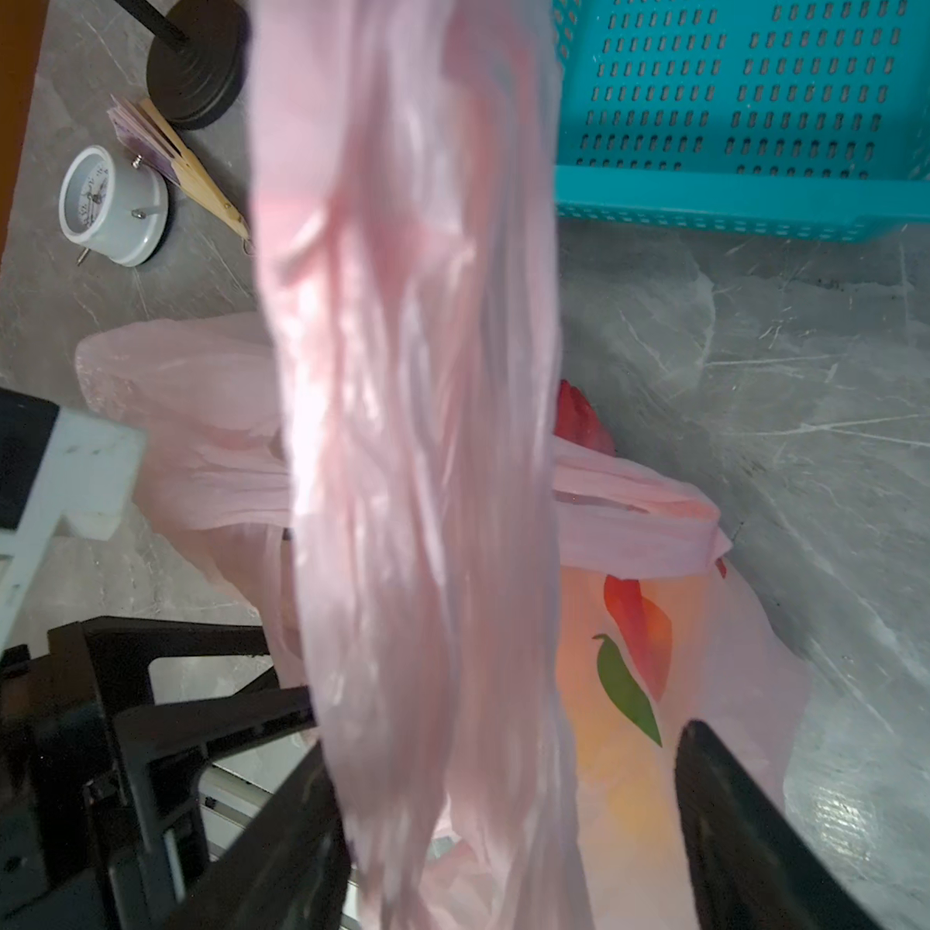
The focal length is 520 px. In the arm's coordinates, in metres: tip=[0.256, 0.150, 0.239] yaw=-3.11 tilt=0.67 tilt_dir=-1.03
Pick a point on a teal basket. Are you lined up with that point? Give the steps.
Teal basket: pixel (807, 121)
Going straight down, the gripper lands at: (652, 584)
Error right in the image ≈ 0.093 m
Error up in the image ≈ 0.245 m
Image right, in the arm's axes = (cos(yaw), sin(yaw)) = (cos(-3.11), sin(-3.11)) = (-1.000, -0.032)
Image up, in the arm's axes = (-sin(yaw), cos(yaw)) = (0.032, -1.000)
Move = error right × image right + error up × image up = 0.093 × (-1.000, -0.032) + 0.245 × (0.032, -1.000) = (-0.085, -0.248) m
New position = tip + move = (0.256, 0.150) + (-0.085, -0.248) = (0.171, -0.098) m
Distance to move = √((-0.085)² + (-0.248)²) = 0.262 m
Lined up (within 0.02 m)? 0.262 ≥ 0.02, so no
